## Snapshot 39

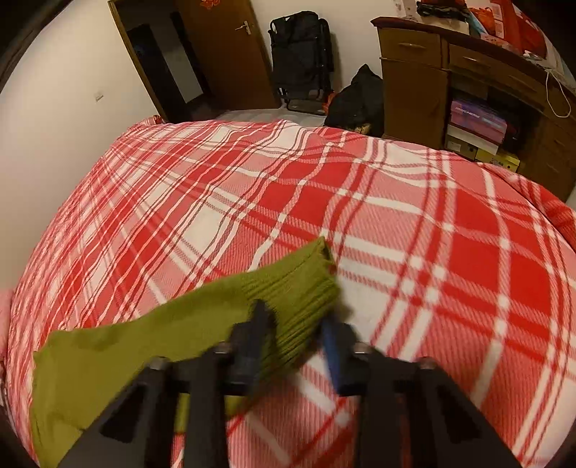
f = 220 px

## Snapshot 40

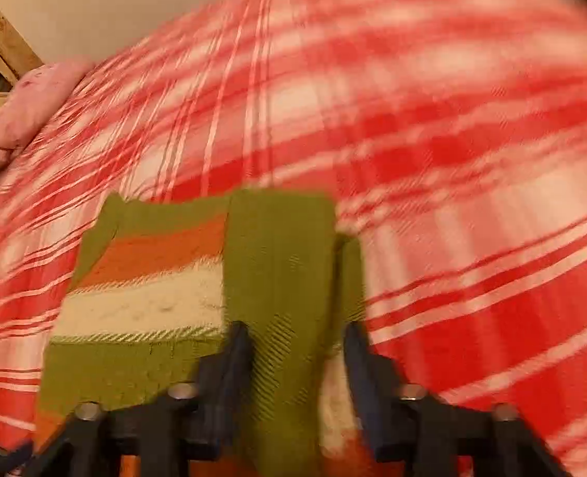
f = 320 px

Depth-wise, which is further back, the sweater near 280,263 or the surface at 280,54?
the surface at 280,54
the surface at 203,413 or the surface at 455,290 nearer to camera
the surface at 203,413
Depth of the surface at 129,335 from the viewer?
roughly 15.7 cm
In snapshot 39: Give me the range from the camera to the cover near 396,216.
roughly 12.8 cm
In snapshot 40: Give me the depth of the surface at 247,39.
roughly 44.4 cm
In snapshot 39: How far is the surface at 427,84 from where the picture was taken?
roughly 60.9 cm
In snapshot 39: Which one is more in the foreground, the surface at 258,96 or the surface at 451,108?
the surface at 451,108
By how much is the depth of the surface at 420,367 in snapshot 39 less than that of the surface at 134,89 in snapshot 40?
45.4 cm
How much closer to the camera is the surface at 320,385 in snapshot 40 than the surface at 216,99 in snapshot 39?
199.5 cm
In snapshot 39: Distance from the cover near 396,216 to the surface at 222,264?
roughly 12.9 cm
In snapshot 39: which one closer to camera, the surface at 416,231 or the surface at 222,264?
the surface at 416,231
